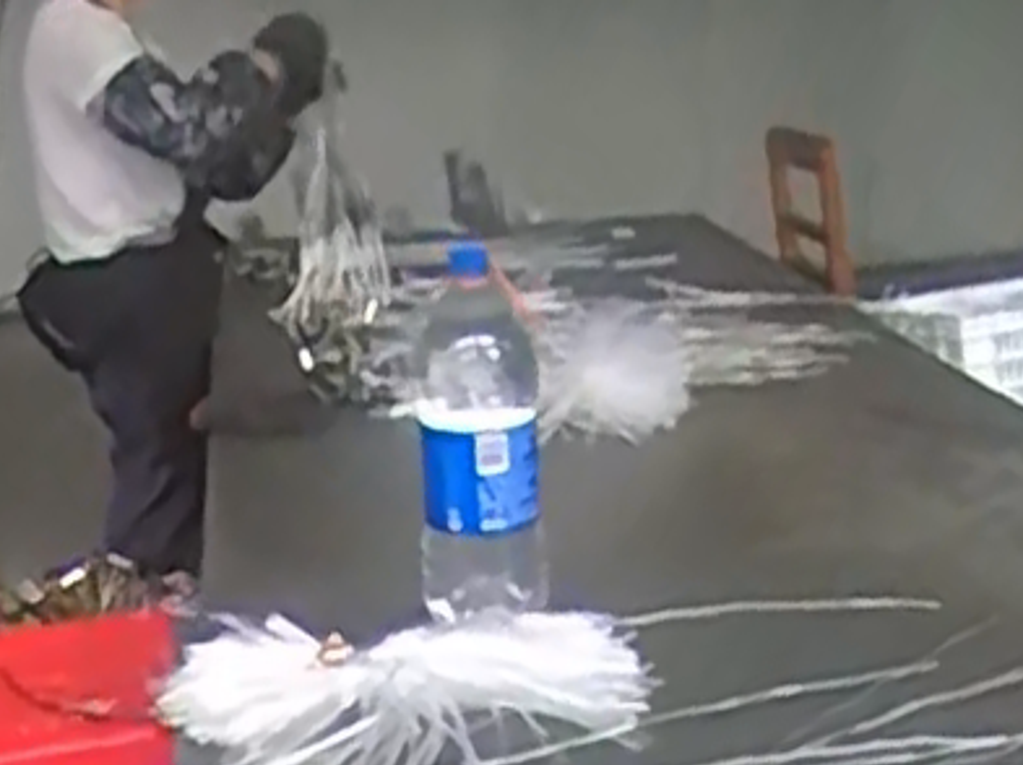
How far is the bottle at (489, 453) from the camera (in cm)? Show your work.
Opposite edges: (466, 241), (487, 609)
Actual size ≈ 30.6 cm
Size in the image = √((487 - 466)² + (609 - 241)²) = 369 px
Focal length ≈ 1570 px
Distance = focal length · actual size / size in the image = 1570 · 30.6 / 369 = 130.2 cm
